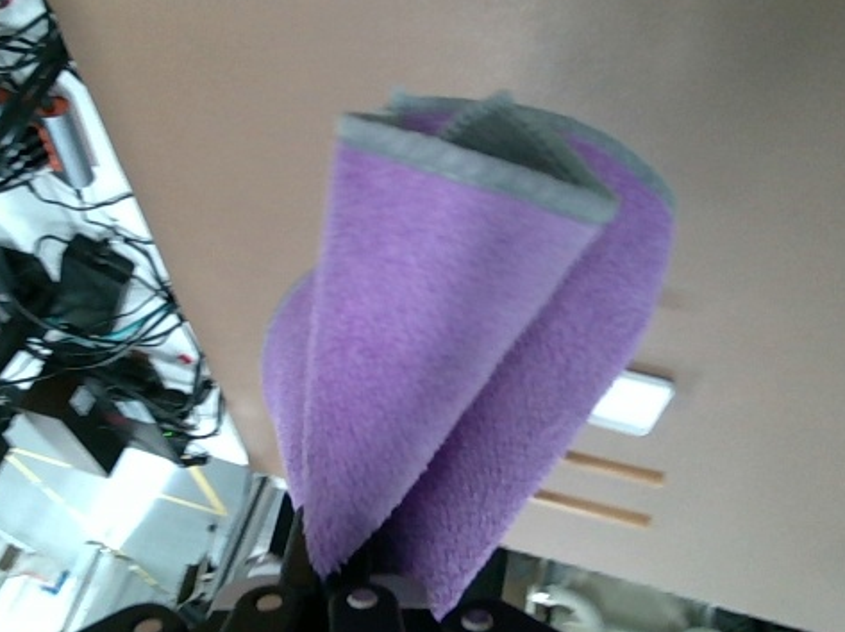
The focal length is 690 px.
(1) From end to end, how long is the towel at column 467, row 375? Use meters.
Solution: Around 0.098 m
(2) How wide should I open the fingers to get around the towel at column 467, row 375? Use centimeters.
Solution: Around 7.0 cm
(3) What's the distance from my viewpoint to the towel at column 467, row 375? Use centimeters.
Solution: Around 12.9 cm
